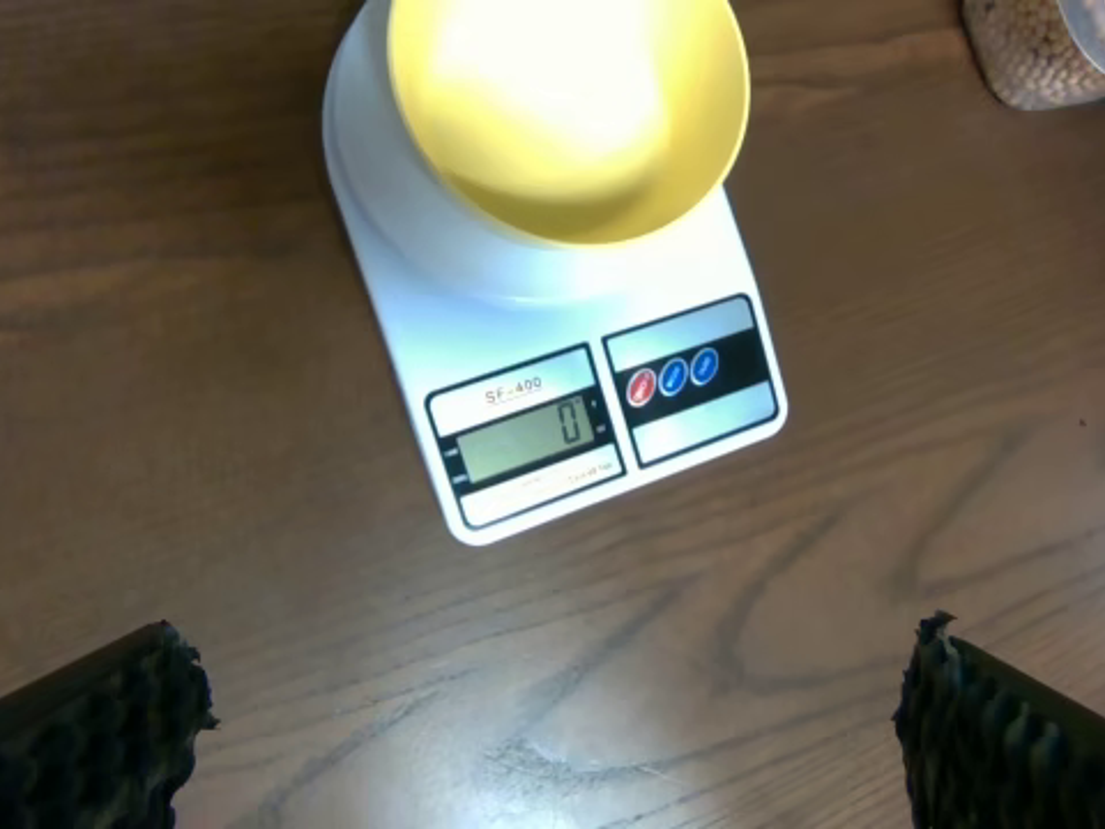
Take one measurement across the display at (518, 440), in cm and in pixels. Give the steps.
True span: about 5.0 cm
Edge pixels: (465, 460), (587, 417)
Span in the image = sqrt((587 - 465)^2 + (460 - 417)^2) = 129 px
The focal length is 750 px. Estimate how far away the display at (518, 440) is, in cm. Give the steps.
Distance from the camera = focal length * true span / span in the image = 750 * 5.0 / 129 = 29.1 cm
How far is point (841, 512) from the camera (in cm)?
33.9
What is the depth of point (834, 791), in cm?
32.9
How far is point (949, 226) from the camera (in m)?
0.364
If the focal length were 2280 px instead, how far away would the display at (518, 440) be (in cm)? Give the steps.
Distance from the camera = focal length * true span / span in the image = 2280 * 5.0 / 129 = 88.4 cm
